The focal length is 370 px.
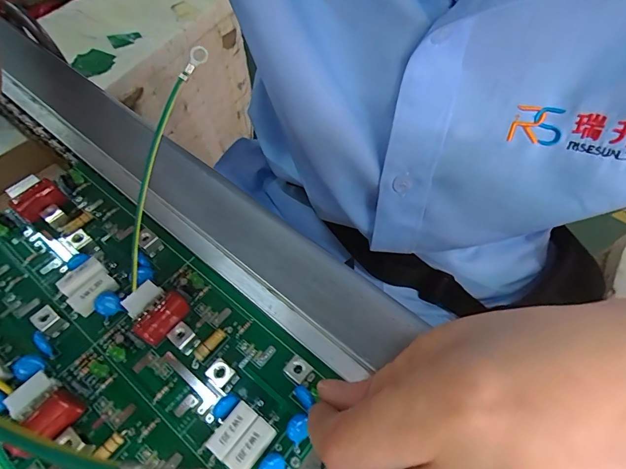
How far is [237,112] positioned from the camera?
1082 mm

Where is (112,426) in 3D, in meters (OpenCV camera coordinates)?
(-0.089, 0.085, 0.164)

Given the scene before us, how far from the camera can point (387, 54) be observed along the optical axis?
179 mm

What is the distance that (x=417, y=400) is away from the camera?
0.10 meters

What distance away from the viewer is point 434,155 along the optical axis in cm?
20.1

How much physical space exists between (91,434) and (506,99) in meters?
0.24

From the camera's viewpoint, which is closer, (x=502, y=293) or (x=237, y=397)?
(x=237, y=397)

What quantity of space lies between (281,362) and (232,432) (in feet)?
0.12

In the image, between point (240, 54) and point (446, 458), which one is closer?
point (446, 458)

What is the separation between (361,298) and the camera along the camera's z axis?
0.19 meters

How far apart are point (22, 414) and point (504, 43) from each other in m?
0.27

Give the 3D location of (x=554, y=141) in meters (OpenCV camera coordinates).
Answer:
(0.117, -0.045, 0.180)

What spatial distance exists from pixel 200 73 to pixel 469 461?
943 millimetres

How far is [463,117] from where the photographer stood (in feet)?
0.61

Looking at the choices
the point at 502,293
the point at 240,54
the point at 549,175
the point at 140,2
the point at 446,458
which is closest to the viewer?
the point at 446,458

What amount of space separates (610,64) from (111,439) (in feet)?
0.86

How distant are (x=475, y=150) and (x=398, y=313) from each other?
9.4 centimetres

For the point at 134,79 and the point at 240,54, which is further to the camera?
the point at 240,54

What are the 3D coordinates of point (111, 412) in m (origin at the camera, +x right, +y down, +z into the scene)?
(-0.091, 0.080, 0.168)

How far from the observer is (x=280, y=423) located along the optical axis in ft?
0.55

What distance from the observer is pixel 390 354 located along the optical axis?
172 millimetres

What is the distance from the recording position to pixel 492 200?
0.669ft

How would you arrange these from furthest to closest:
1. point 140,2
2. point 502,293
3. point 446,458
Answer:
point 140,2 → point 502,293 → point 446,458
